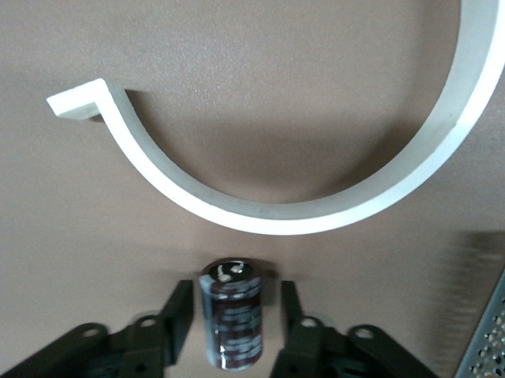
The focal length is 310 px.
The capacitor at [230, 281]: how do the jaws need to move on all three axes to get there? 1 mm left / 24 mm up / 23 mm back
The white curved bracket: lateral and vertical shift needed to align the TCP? 96 mm right / 118 mm up
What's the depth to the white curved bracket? ~115 mm
